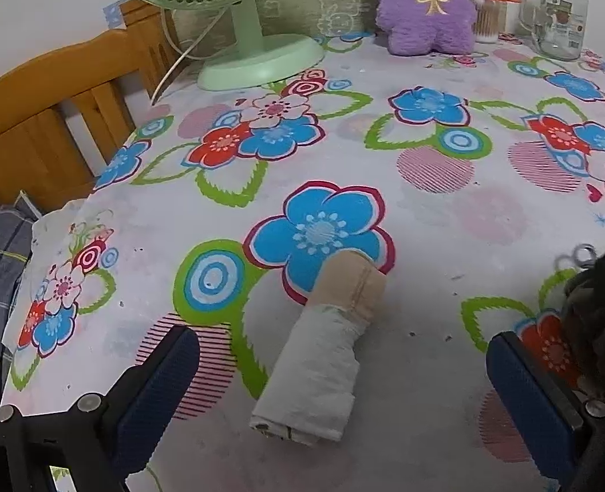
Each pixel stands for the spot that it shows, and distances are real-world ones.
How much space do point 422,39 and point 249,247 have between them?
13.67 inches

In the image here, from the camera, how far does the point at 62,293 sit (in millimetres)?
207

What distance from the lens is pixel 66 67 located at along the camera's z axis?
1.537ft

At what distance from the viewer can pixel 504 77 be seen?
31.8 centimetres

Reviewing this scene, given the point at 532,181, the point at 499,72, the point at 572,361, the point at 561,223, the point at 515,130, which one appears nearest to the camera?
the point at 572,361

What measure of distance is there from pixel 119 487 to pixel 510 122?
33.2 centimetres

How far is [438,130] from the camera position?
257 mm

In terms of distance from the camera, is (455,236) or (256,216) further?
(256,216)

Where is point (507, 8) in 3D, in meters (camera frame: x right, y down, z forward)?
(0.338, -0.404, 0.423)

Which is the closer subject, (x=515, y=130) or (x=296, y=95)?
(x=515, y=130)

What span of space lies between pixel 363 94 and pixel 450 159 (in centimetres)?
13.4

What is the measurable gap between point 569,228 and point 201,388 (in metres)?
0.22

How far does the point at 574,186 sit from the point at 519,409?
0.19m

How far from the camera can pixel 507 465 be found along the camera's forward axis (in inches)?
4.02

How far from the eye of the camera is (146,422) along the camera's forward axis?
78mm

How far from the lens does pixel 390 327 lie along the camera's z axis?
6.15 inches

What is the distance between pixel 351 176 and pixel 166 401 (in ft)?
0.61

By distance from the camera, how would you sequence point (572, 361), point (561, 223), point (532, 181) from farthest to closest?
point (532, 181) → point (561, 223) → point (572, 361)

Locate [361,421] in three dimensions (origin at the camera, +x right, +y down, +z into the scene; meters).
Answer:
(0.022, 0.072, 0.130)

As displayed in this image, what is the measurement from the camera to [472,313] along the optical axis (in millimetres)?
152

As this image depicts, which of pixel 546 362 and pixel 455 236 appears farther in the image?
pixel 455 236

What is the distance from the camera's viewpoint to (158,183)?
27.1 centimetres

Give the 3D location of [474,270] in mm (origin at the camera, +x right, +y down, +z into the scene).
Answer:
(88, 13, 167)
